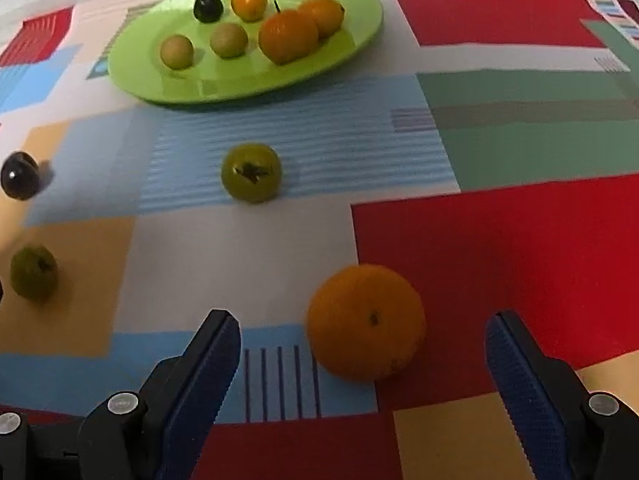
If the large round orange located at (365, 325) drifted to the right in the image, would it gain clearance from the yellow-green fruit located at (251, 168)?
Answer:
yes
If the camera's near clipping plane were pushed steadily outward, which of the large round orange located at (365, 325) or the orange fruit located at (287, 35) would get clipped first?
Answer:
the large round orange
